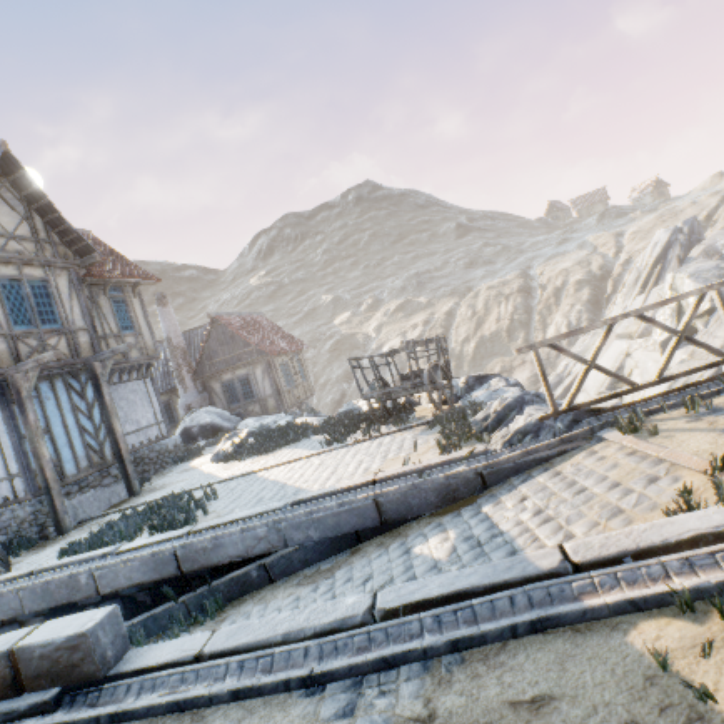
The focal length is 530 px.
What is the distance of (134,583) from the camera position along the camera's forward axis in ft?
26.1

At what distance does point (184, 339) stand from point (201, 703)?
1127 inches

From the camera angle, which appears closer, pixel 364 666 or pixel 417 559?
pixel 364 666

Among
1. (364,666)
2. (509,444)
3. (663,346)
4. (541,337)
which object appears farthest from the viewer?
(541,337)

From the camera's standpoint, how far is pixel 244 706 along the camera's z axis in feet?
11.7

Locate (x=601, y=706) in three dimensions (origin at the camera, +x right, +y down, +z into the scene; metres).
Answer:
(1.15, 1.67, 2.74)

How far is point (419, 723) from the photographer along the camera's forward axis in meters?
2.97

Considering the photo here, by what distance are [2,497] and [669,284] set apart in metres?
34.8

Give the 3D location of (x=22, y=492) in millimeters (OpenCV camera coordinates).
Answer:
(-8091, 3109, 12280)

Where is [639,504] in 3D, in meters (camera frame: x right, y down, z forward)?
(2.43, 1.25, 4.94)

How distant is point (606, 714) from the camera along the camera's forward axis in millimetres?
2685

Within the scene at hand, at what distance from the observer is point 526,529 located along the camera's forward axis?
5522 millimetres

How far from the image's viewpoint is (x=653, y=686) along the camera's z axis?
2.78 meters

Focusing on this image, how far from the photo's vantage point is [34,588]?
8.22 m

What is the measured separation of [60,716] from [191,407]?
24.2 metres

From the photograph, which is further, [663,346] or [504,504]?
[663,346]

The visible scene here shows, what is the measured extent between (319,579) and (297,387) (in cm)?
2378

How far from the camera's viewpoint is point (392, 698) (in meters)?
3.24

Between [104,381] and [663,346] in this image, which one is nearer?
[104,381]

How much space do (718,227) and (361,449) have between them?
49234 millimetres

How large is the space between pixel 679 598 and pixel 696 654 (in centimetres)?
38

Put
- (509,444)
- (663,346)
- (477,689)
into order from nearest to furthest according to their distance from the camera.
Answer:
(477,689), (509,444), (663,346)

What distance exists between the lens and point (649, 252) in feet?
131
